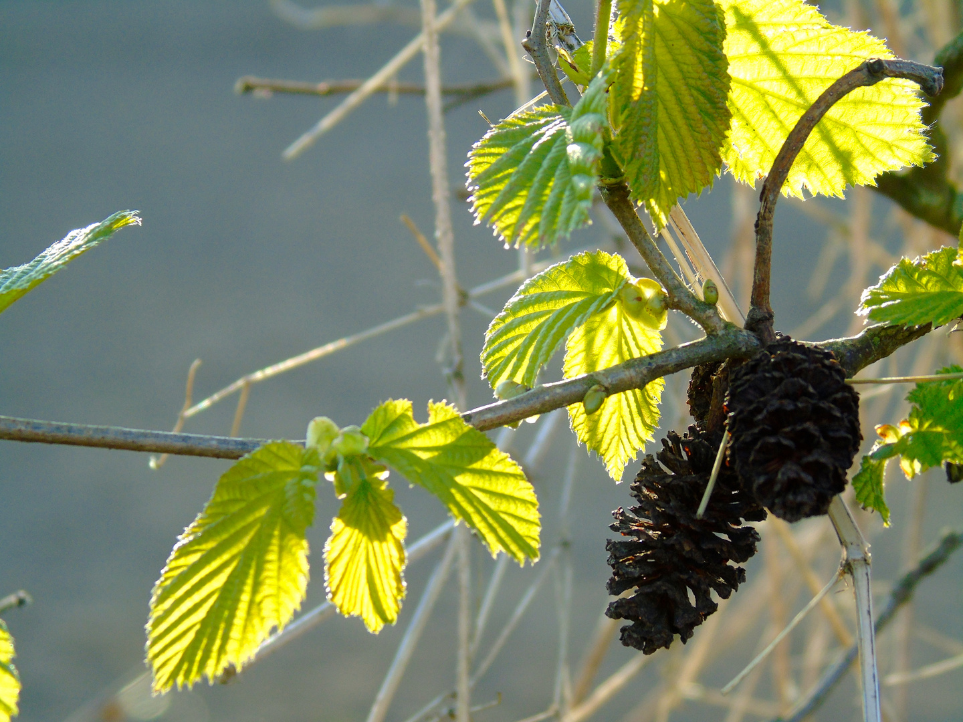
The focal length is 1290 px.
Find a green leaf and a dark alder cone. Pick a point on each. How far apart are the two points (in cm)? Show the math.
Green leaf: at (234, 567), depth ≈ 10.1 cm
Dark alder cone: at (679, 542), depth ≈ 10.7 cm
Offset in the image plane ≈ 3.6 cm
Depth offset = 10.7 − 10.1 = 0.6 cm
Straight-line distance = √(offset in the image plane² + depth offset²) = √(3.6² + 0.6²) = 3.6 cm
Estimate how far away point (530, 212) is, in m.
0.099
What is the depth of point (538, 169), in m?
0.102
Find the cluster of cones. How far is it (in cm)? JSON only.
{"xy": [750, 481], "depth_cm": 10.0}
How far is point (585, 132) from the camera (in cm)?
9.6
